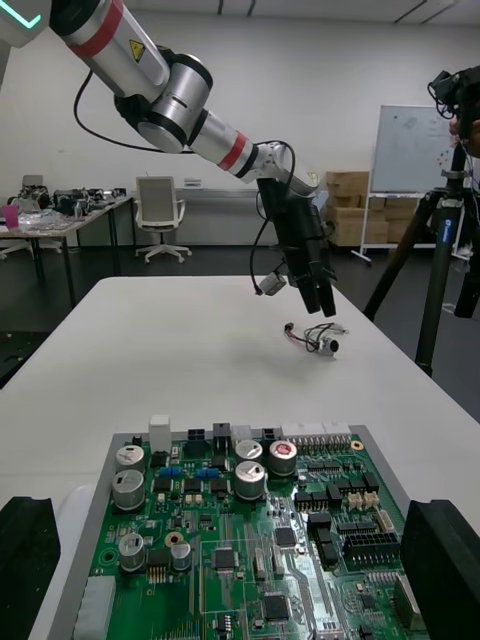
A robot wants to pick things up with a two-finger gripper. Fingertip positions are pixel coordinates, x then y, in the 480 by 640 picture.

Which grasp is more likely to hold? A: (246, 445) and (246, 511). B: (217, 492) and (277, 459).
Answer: A

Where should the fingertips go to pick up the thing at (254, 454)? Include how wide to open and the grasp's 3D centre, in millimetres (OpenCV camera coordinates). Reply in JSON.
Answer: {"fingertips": [[230, 452], [271, 501]], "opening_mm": 47, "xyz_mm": [9, 97, 246]}

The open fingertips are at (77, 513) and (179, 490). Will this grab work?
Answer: Yes

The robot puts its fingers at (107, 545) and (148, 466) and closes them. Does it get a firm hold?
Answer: No

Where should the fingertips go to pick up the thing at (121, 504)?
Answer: [[93, 506], [163, 489]]

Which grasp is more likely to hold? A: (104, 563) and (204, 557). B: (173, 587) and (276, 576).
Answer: A

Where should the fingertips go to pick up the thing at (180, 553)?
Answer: [[143, 596], [158, 528]]

